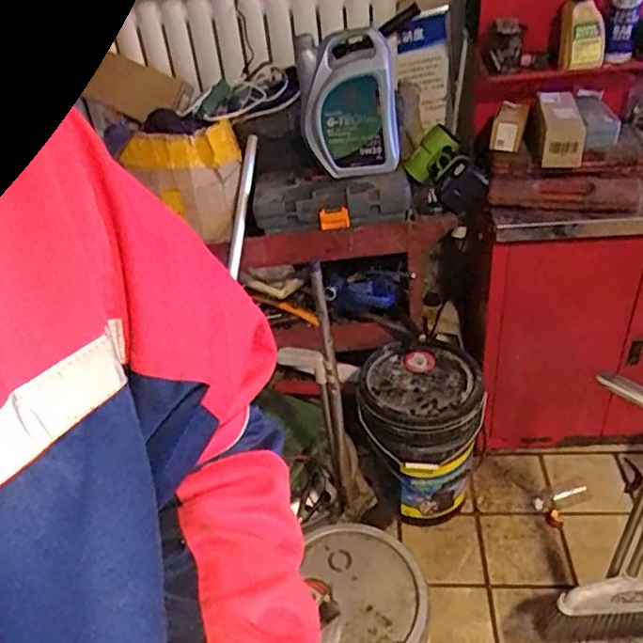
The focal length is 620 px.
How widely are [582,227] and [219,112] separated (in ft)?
3.074

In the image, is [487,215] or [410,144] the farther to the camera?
[410,144]

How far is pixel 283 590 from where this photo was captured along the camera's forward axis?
0.327m

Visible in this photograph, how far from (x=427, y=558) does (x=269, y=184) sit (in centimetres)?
107.7

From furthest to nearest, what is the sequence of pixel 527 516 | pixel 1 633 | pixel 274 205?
1. pixel 527 516
2. pixel 274 205
3. pixel 1 633

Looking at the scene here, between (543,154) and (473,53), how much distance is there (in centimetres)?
38.6

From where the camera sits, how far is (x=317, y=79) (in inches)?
55.43

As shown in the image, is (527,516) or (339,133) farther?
(527,516)

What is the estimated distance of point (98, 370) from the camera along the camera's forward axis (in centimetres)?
21.8

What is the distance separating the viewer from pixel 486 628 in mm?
1490

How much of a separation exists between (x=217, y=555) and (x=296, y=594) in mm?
48

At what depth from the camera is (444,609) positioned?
153.6cm

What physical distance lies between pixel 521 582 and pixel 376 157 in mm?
1129

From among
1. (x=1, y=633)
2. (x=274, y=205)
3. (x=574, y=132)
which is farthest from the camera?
(x=274, y=205)

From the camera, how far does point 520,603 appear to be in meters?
1.522

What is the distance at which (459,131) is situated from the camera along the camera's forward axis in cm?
193.4

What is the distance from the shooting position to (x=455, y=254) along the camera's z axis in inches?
75.23

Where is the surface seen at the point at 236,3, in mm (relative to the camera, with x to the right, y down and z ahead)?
(-237, -887, 1718)

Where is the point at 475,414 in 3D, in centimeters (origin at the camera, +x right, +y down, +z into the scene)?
(36.9, 22.2, 147.8)

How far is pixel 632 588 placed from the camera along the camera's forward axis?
1.157 meters

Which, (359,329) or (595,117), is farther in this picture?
(359,329)

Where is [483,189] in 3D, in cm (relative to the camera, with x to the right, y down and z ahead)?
(39.6, -32.3, 150.6)

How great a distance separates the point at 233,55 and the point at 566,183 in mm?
968
